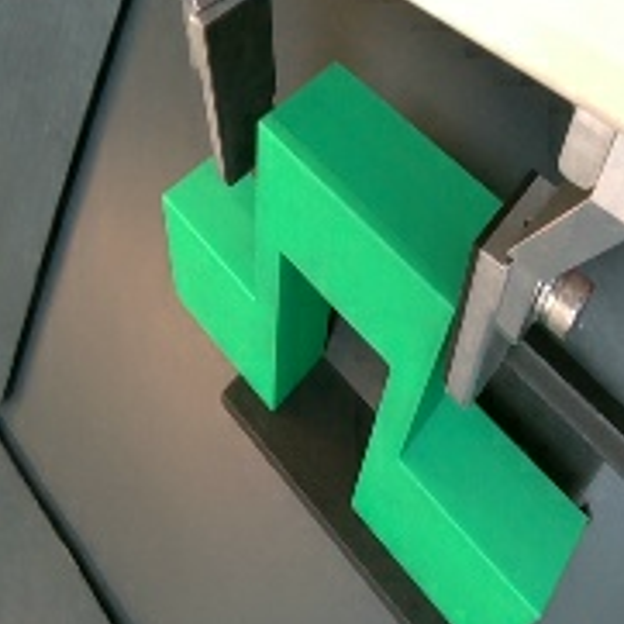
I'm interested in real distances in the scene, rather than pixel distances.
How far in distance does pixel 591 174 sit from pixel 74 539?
1.058ft

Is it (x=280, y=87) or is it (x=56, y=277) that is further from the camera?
(x=56, y=277)

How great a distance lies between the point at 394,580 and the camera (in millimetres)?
187

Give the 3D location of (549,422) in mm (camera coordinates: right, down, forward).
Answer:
(84, 29, 186)

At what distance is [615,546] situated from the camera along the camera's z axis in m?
0.18

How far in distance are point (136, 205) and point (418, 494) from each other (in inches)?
7.73

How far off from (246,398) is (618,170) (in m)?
0.16

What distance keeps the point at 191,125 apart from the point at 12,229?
0.12 meters

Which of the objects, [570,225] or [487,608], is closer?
[570,225]

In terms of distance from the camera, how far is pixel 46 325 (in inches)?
12.75

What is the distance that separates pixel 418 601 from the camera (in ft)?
0.60

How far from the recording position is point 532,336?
0.17 metres

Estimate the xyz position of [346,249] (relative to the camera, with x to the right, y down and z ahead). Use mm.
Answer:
(9, -11, 135)

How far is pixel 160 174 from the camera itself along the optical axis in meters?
0.28

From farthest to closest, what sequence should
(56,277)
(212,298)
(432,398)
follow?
1. (56,277)
2. (212,298)
3. (432,398)

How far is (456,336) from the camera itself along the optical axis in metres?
0.12

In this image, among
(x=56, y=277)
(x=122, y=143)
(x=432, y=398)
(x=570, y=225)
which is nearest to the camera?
(x=570, y=225)

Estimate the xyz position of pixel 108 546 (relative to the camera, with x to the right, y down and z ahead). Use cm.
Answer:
(-11.8, 10.2, 30.5)

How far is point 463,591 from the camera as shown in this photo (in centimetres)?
16.3

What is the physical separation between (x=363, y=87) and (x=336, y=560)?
0.15 metres

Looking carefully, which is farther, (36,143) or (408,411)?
(36,143)

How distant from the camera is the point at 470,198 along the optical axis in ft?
0.44

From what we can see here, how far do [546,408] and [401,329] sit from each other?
8.5 cm
